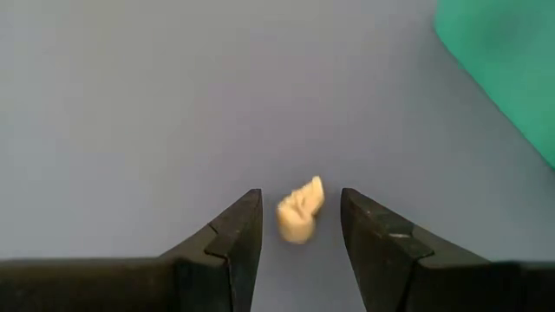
State the gripper-frame displacement from the fingertips to the small trinket. Tell me briefly.
It's 0.001 meters left, 0.003 meters down and 0.004 meters back.

displacement to the tray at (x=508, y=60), fingertip origin, gripper axes
Tell me briefly.
Head 0.072 meters right, 0.052 meters up and 0.009 meters forward.

